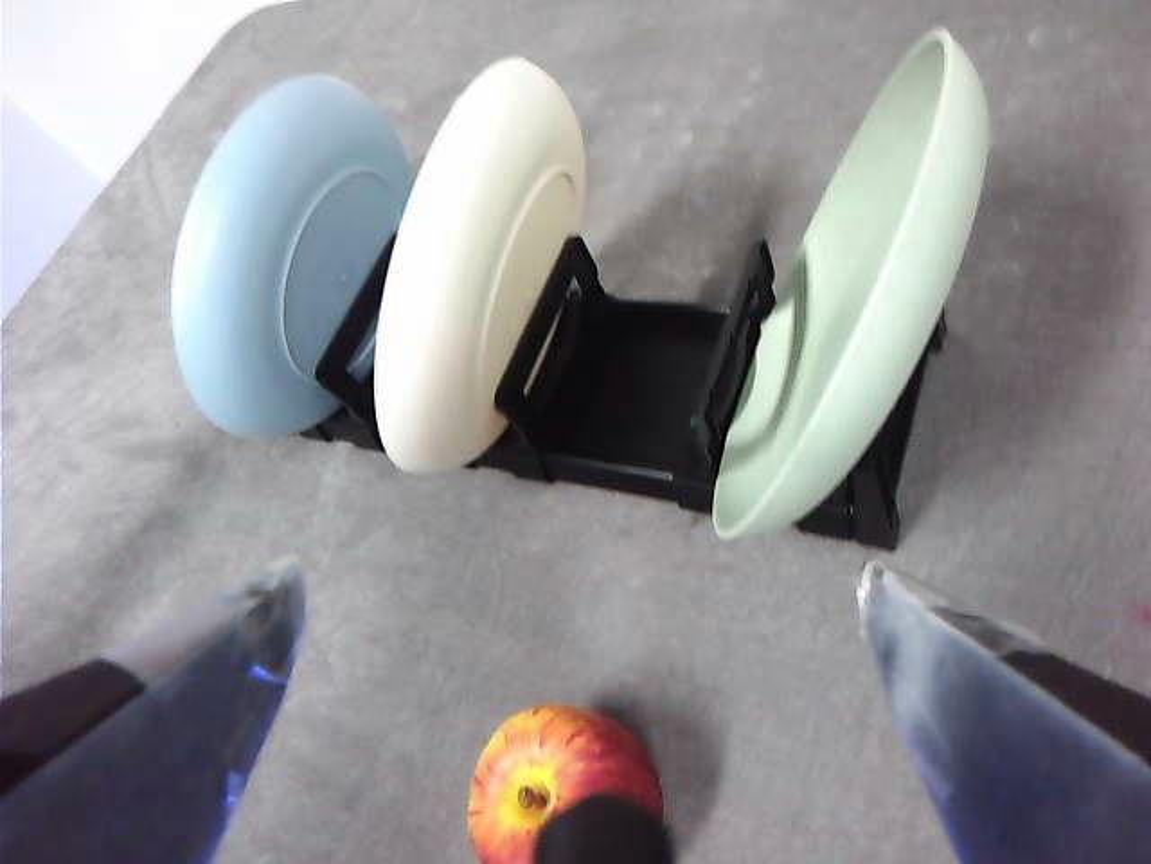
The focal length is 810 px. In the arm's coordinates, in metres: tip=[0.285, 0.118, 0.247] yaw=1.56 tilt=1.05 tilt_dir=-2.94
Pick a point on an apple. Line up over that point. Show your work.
Apple: pixel (553, 756)
Where the gripper would land: (795, 848)
Gap right in the picture ≈ -0.076 m
Gap up in the picture ≈ 0.024 m
Picture right, in the arm's axes = (cos(yaw), sin(yaw)) = (cos(1.56), sin(1.56)) = (0.011, 1.000)
Picture up, in the arm's axes = (-sin(yaw), cos(yaw)) = (-1.000, 0.011)
Move = gap right × picture right + gap up × picture up = -0.076 × (0.011, 1.000) + 0.024 × (-1.000, 0.011) = (-0.025, -0.076) m
New position = tip + move = (0.285, 0.118) + (-0.025, -0.076) = (0.260, 0.042) m
Distance to move = √((-0.025)² + (-0.076)²) = 0.080 m
Lined up to begin with (within 0.02 m)? 0.080 ≥ 0.02, so no
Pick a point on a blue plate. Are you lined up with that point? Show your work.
Blue plate: pixel (301, 189)
Where the gripper would land: (795, 848)
Gap right in the picture ≈ -0.170 m
Gap up in the picture ≈ 0.262 m
Picture right, in the arm's axes = (cos(yaw), sin(yaw)) = (cos(1.56), sin(1.56)) = (0.011, 1.000)
Picture up, in the arm's axes = (-sin(yaw), cos(yaw)) = (-1.000, 0.011)
Move = gap right × picture right + gap up × picture up = -0.170 × (0.011, 1.000) + 0.262 × (-1.000, 0.011) = (-0.264, -0.167) m
New position = tip + move = (0.285, 0.118) + (-0.264, -0.167) = (0.021, -0.049) m
Distance to move = √((-0.264)² + (-0.167)²) = 0.312 m
Lined up (within 0.02 m)? 0.312 ≥ 0.02, so no
